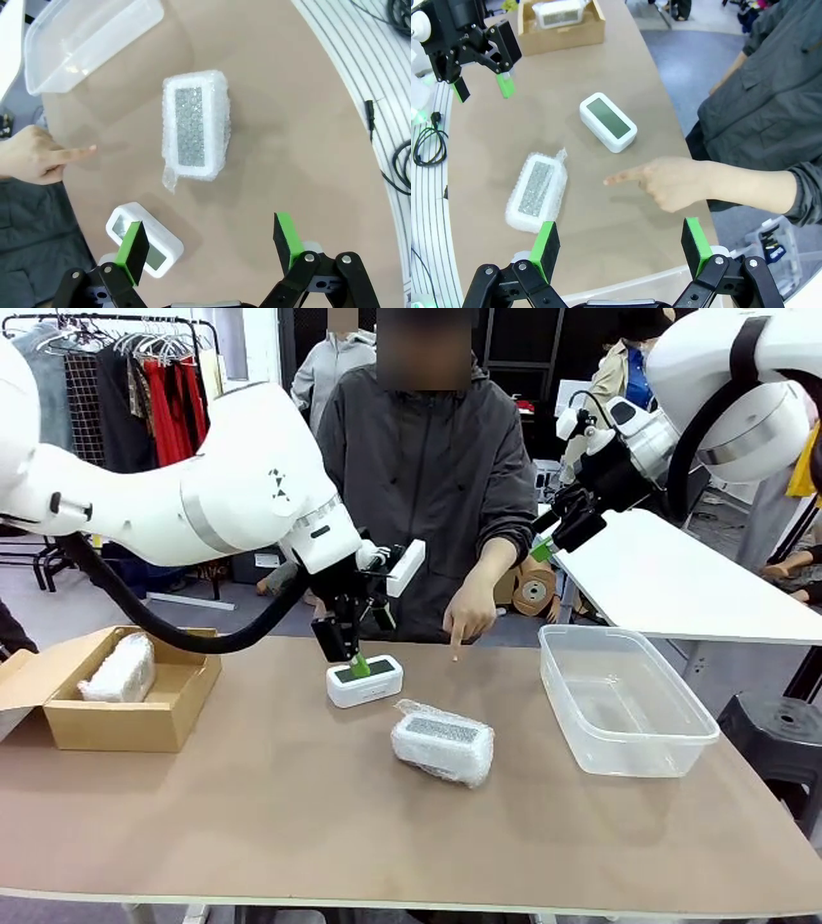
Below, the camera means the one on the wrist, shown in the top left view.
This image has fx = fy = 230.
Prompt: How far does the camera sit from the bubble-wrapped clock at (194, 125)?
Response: 313 millimetres

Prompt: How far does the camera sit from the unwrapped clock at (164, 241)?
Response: 363 millimetres

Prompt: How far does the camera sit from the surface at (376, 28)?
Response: 390 millimetres

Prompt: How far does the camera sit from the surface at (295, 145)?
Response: 336 millimetres

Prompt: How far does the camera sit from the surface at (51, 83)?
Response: 367 millimetres

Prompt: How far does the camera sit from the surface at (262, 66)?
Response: 344 millimetres

